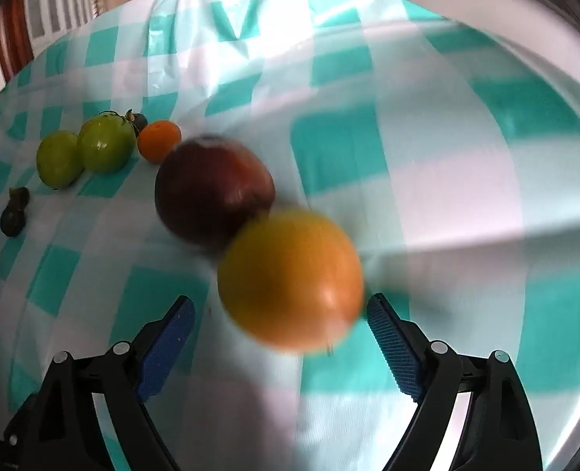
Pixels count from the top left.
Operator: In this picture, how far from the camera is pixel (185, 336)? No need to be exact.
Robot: Roughly 9 centimetres.
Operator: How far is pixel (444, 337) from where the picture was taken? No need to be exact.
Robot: Maybe 9 centimetres.
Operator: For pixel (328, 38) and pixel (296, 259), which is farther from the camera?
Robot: Pixel (328, 38) is more distant.
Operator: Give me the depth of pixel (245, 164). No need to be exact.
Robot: Close to 10 centimetres.
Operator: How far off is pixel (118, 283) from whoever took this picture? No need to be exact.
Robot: It's roughly 12 centimetres from the lens.
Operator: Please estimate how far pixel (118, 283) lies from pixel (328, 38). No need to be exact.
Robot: They're about 28 centimetres apart.
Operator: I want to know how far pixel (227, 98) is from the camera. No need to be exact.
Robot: The camera is 21 centimetres from pixel (227, 98).
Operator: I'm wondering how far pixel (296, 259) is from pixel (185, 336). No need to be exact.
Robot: Just about 6 centimetres.
